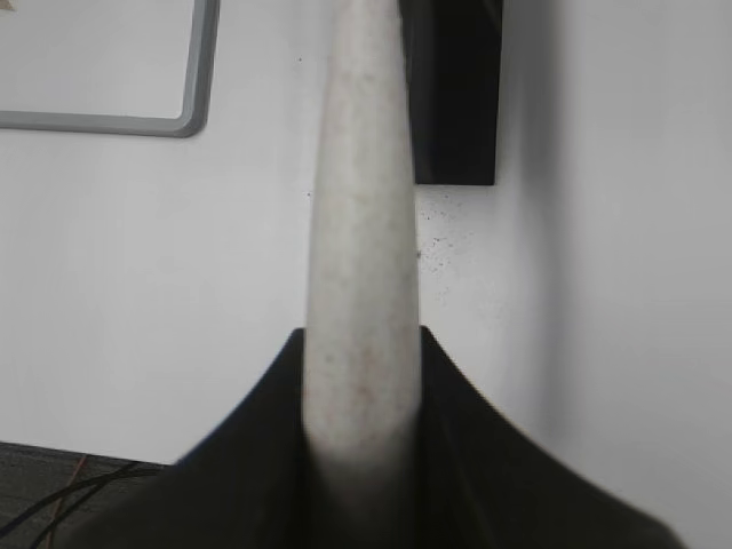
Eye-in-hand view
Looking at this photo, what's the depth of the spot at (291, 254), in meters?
0.308m
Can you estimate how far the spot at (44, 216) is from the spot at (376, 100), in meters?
0.315m
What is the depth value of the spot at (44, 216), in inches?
13.3in
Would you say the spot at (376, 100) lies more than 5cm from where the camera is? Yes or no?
Yes
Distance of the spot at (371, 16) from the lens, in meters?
0.093m
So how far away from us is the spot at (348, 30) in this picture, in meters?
0.094m
